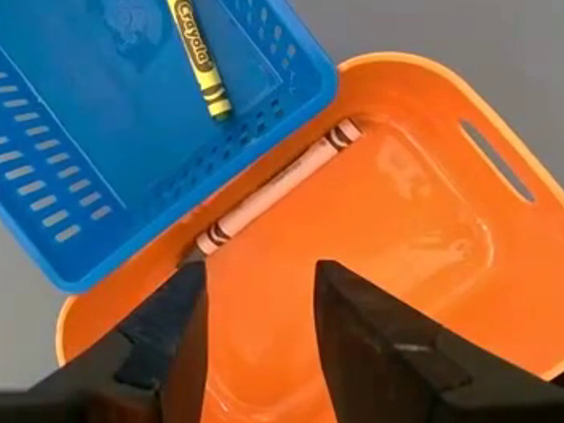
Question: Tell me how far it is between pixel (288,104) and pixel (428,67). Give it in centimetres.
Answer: 4.3

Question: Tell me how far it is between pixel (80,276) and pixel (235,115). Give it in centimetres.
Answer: 8.5

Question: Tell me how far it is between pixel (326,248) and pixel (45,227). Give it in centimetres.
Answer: 10.6

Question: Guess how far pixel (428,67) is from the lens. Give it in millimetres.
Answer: 143

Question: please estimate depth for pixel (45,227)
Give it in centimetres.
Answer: 17.1

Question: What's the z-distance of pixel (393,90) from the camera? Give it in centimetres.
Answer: 17.1

